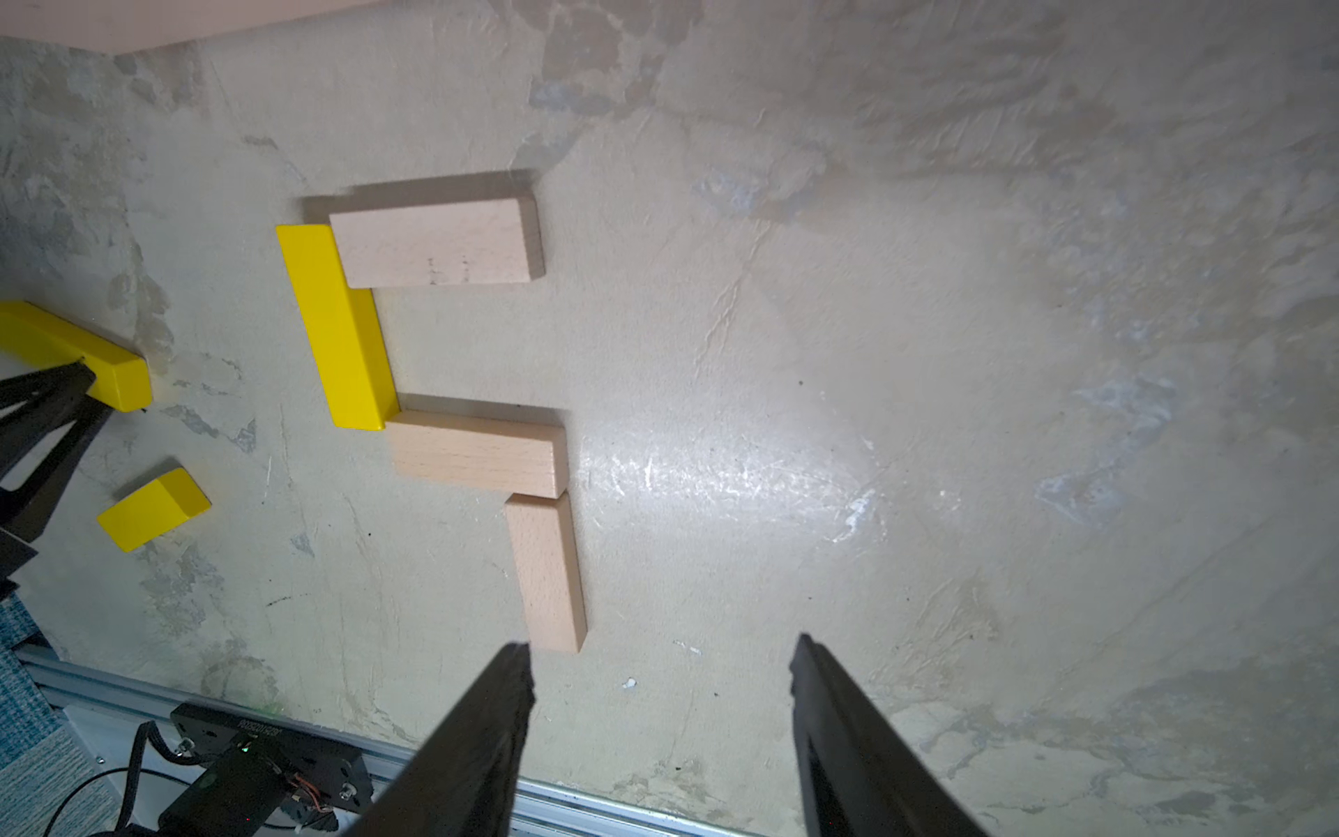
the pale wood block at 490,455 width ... 33 millimeters
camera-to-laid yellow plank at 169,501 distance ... 301 millimeters
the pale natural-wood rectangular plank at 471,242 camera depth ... 188 millimeters
